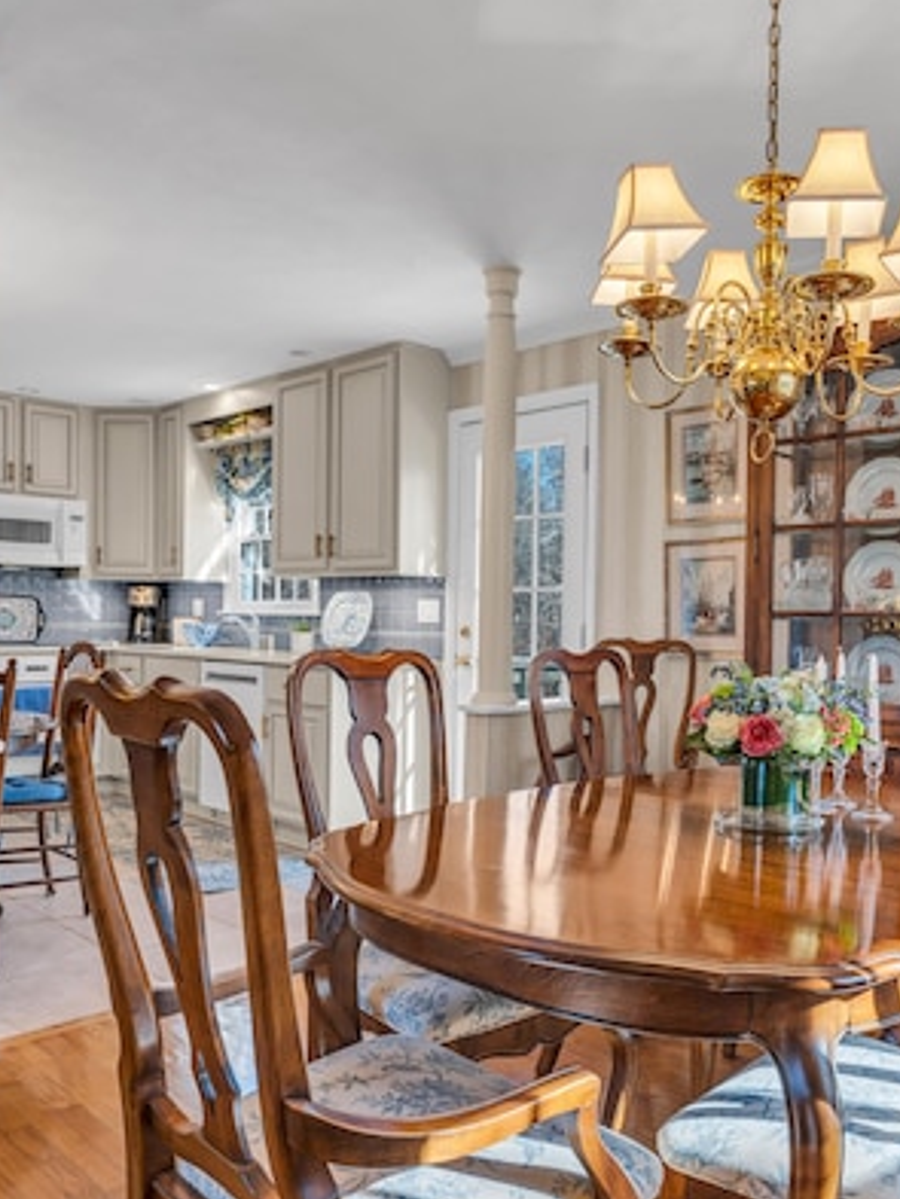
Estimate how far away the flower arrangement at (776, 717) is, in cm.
186.8
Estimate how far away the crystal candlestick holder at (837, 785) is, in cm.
210.7
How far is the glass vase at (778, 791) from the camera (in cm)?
192.2
